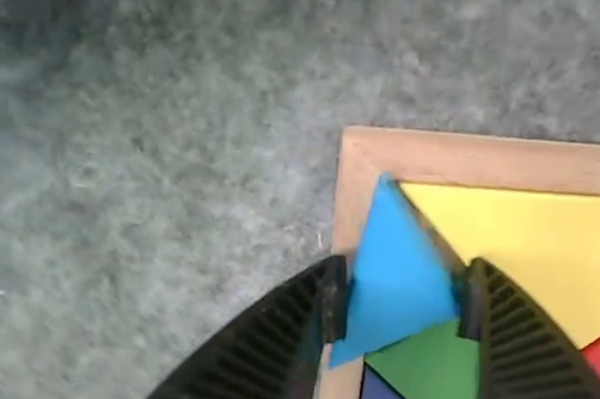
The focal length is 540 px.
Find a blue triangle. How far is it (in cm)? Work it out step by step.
Pixel: (400, 298)
Edges: (352, 269), (452, 294)
Size in pixels = √((452 - 352)² + (294 - 269)²) = 103 px
Actual size ≈ 2.3 cm
Distance from the camera = focal length × actual size / size in pixels = 540 × 2.3 / 103 = 12.1 cm
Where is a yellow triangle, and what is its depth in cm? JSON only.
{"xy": [594, 258], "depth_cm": 13.7}
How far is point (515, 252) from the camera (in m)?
0.134
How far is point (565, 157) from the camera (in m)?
0.127
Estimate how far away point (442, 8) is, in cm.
11.6
